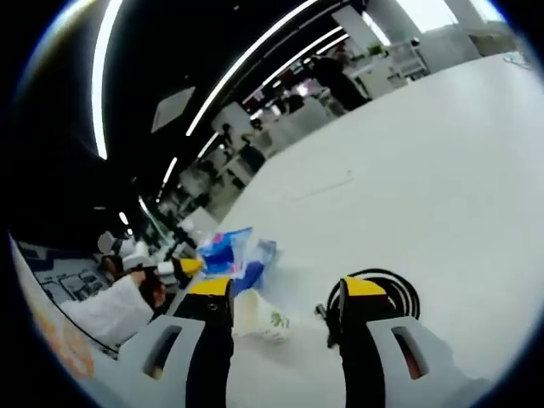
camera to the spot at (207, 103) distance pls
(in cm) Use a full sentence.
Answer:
The spot at (207, 103) lies at roughly 370.7 centimeters from the camera.
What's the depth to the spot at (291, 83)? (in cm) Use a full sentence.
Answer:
Looking through the camera, the spot at (291, 83) is about 293.8 centimeters away.
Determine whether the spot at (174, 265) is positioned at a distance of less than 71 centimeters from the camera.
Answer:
Yes.
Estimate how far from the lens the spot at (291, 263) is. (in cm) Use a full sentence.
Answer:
The distance between the lens and the spot at (291, 263) is 33.8 centimeters.
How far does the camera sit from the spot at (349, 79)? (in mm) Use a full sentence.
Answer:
From where the picture was taken, the spot at (349, 79) is about 2122 millimeters away.
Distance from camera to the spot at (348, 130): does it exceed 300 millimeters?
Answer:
Yes.
